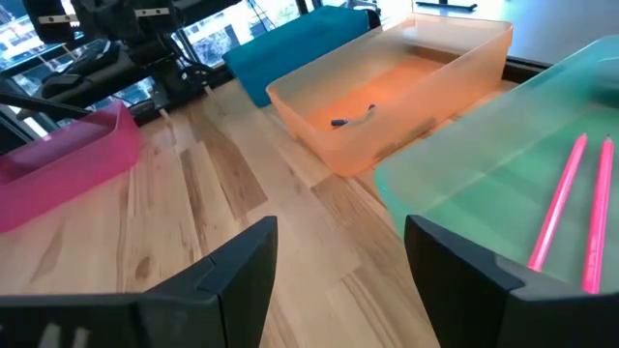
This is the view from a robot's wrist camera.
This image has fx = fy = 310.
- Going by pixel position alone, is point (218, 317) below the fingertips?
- yes
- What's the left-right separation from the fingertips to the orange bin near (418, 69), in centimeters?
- 14.4 centimeters right
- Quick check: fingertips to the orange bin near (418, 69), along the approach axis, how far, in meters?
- 0.405 meters
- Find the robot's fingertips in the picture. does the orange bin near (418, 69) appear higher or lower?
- higher
